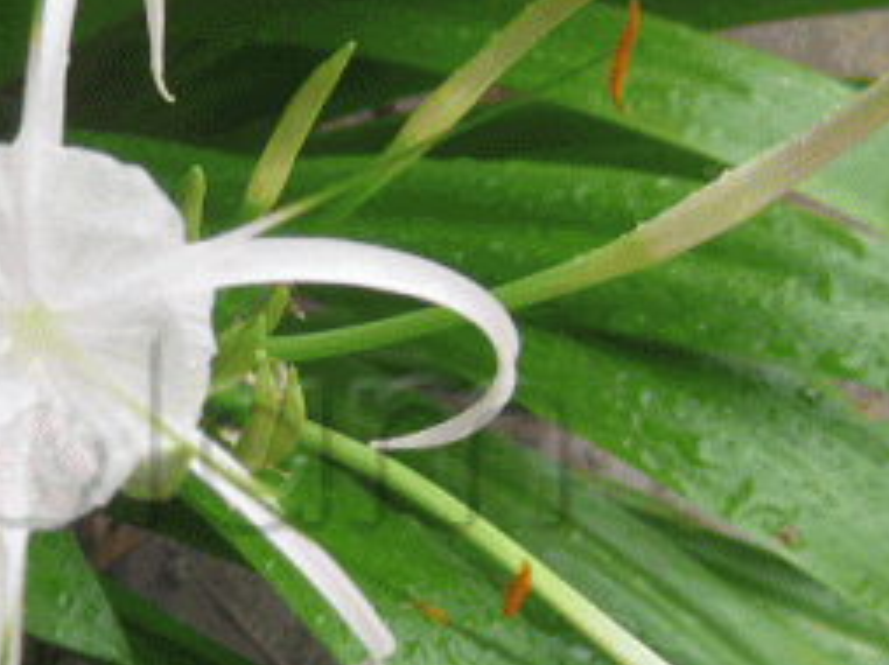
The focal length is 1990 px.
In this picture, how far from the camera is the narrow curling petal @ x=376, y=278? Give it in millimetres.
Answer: 301 millimetres
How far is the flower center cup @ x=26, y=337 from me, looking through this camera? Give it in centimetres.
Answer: 31.1 centimetres
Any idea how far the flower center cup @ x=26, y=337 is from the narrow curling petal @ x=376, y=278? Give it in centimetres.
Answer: 5.5 centimetres
